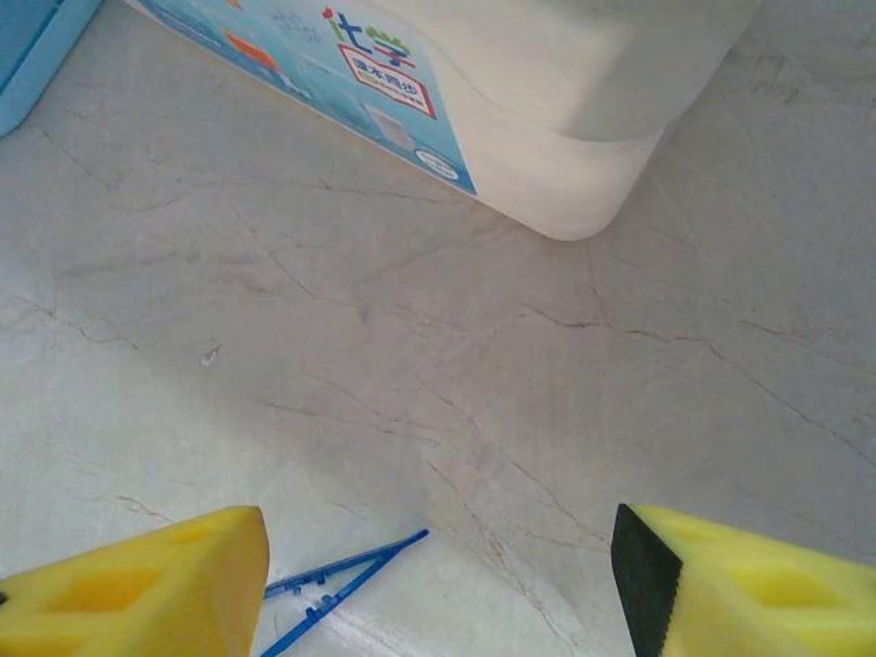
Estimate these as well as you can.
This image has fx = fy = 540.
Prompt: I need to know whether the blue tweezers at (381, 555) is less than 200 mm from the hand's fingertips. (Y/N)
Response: Y

